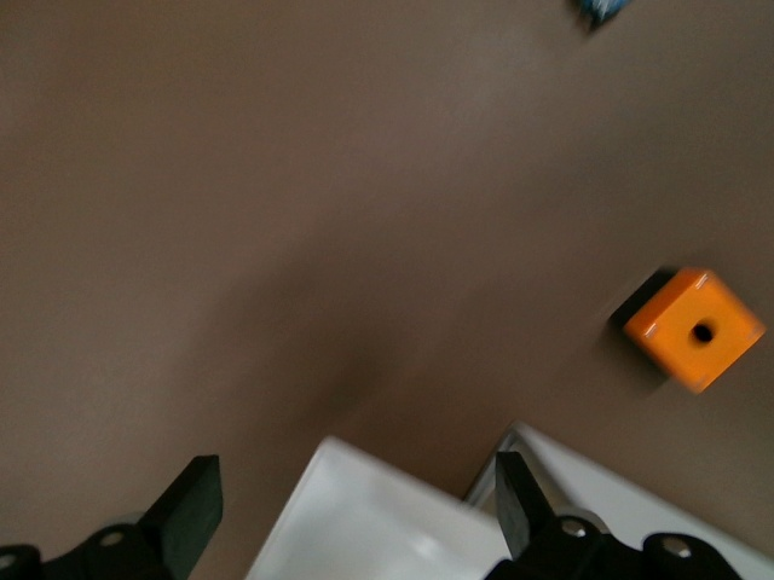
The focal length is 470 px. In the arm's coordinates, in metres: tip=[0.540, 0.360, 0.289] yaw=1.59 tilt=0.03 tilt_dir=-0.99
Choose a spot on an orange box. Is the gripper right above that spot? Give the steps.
Orange box: pixel (694, 326)
Where the gripper would land: (384, 312)
Error right in the image: about 0.271 m
Error up in the image: about -0.005 m
Image right, in the arm's axes = (cos(yaw), sin(yaw)) = (cos(1.59), sin(1.59)) = (-0.019, 1.000)
Image up, in the arm's axes = (-sin(yaw), cos(yaw)) = (-1.000, -0.019)
Move = error right * image right + error up * image up = 0.271 * (-0.019, 1.000) + (-0.005) * (-1.000, -0.019) = (0.000, 0.271) m
New position = tip + move = (0.540, 0.360) + (0.000, 0.271) = (0.540, 0.631) m
Length of the move = sqrt(0.000^2 + 0.271^2) = 0.271 m
Lined up (within 0.02 m)? 0.271 >= 0.02, so no
